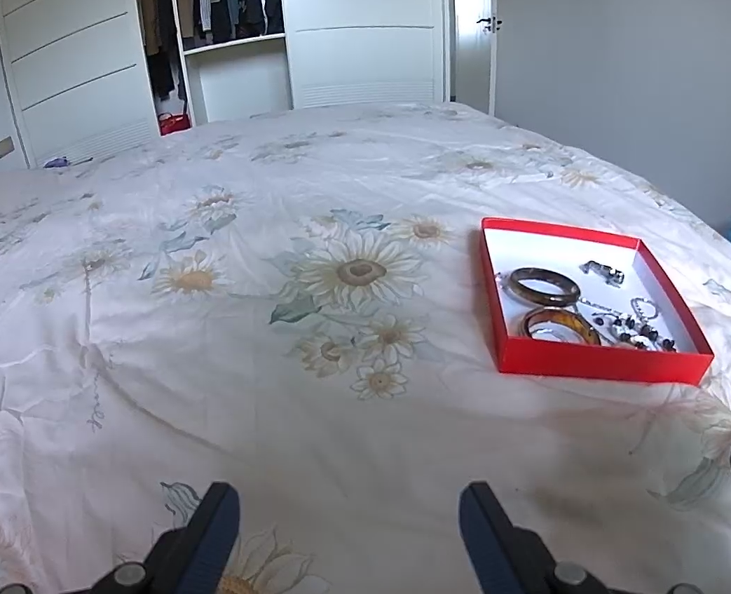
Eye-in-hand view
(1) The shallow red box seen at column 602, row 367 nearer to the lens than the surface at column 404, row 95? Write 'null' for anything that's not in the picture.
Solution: yes
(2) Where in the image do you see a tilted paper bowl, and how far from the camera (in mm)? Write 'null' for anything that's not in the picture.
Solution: null
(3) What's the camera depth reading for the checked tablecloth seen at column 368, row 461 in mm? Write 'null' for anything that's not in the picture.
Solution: null
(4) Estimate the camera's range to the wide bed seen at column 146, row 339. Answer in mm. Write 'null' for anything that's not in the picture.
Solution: ~383 millimetres
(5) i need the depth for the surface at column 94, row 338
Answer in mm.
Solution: ~388 millimetres
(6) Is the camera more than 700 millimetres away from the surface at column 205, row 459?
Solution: no
